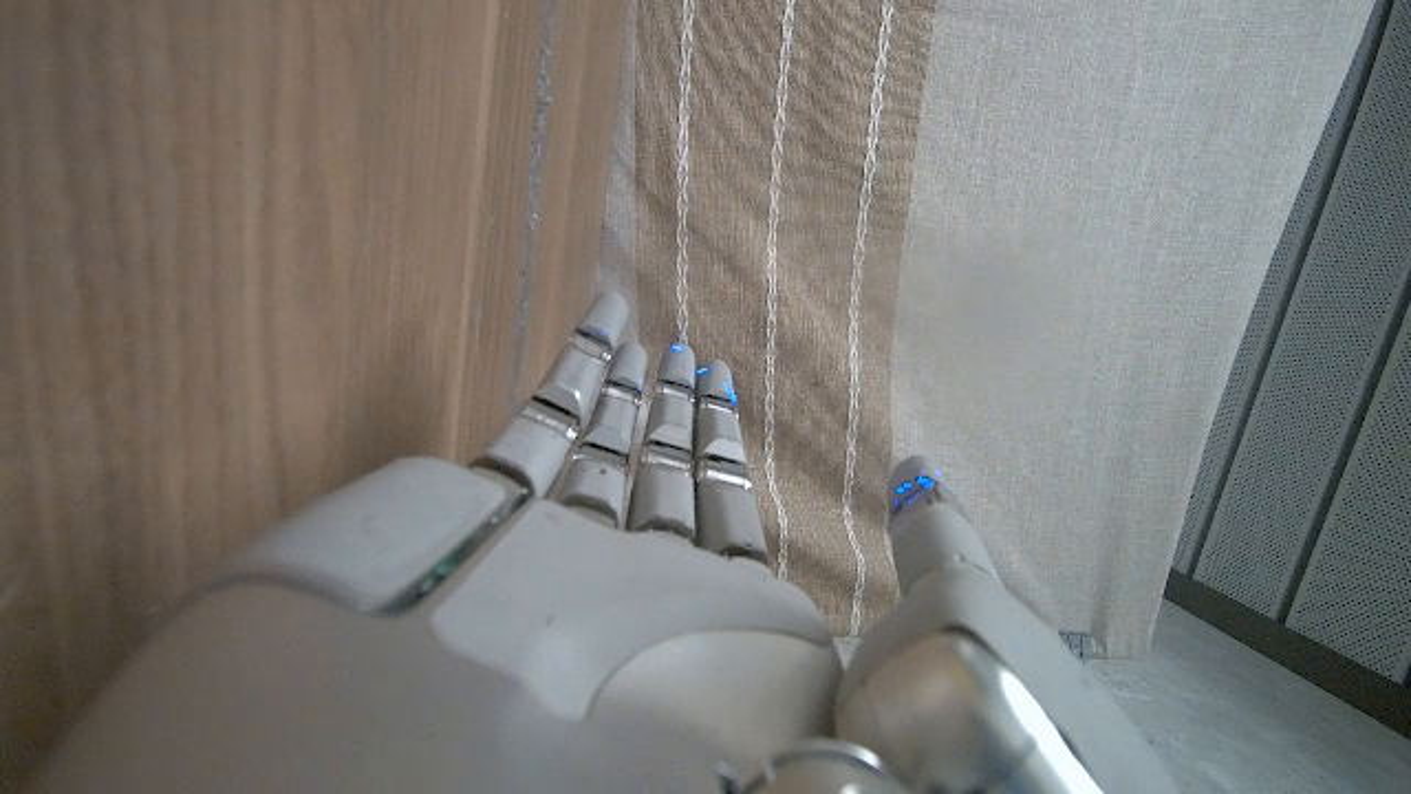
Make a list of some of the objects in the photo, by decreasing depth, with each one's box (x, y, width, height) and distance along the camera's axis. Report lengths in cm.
grey perforated panel: [1173, 2, 212, 571], 112.1 cm
beige striped curtain: [600, 0, 771, 655], 58.3 cm

